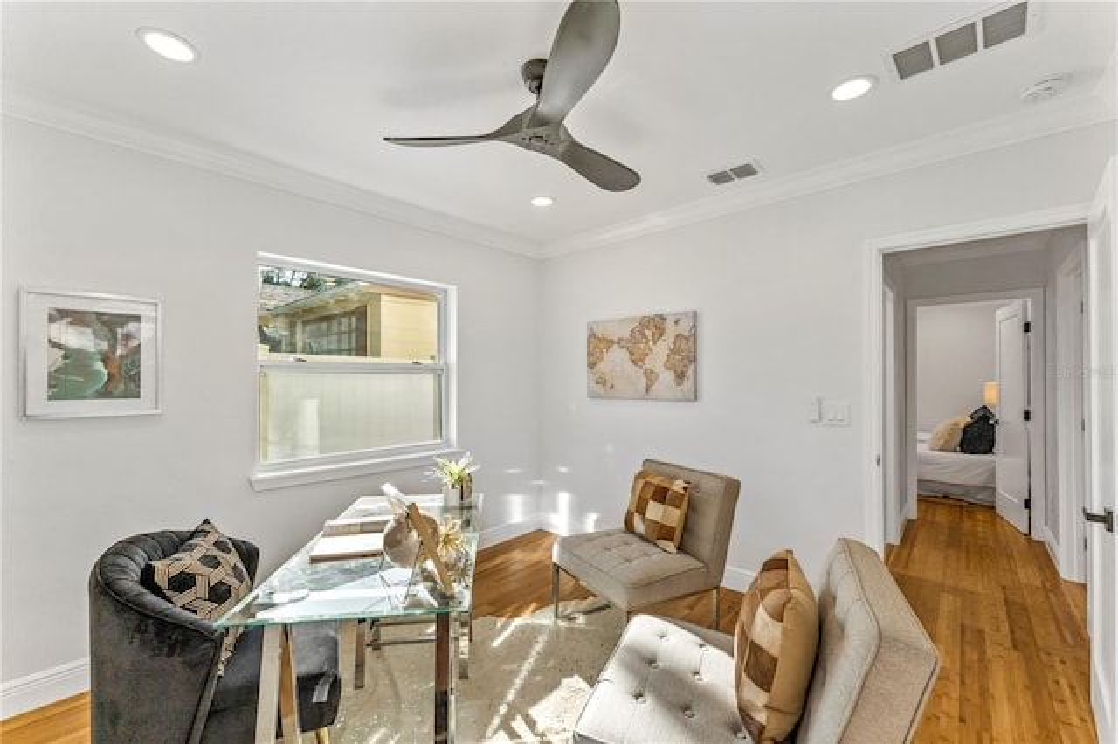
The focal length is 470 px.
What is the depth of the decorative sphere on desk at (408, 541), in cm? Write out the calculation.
Endpoints: (382, 534), (437, 533)
Actual span ≈ 19.3 cm
Apparent span = sqrt((437 - 382)^2 + (534 - 533)^2) = 55 px
Depth = focal length * actual span / apparent span = 470 * 19.3 / 55 = 164.9 cm
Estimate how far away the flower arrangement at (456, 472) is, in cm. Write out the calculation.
Endpoints: (427, 473), (479, 465)
Actual span ≈ 27.4 cm
Apparent span = sqrt((479 - 427)^2 + (473 - 465)^2) = 53 px
Depth = focal length * actual span / apparent span = 470 * 27.4 / 53 = 243.0 cm
